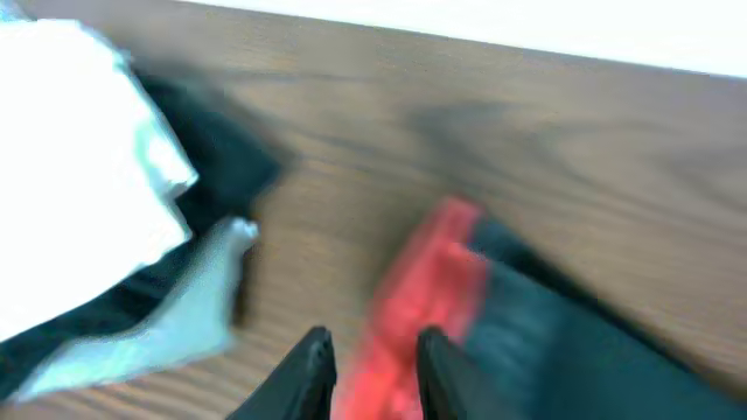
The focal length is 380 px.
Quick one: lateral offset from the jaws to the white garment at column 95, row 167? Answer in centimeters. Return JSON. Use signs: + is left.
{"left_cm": 13.2}
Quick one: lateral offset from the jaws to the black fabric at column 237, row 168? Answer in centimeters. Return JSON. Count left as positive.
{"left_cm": 8.6}
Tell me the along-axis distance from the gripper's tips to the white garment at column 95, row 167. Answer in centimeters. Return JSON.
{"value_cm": 9.7}
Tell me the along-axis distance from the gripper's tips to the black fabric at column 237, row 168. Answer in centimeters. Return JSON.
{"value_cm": 15.3}
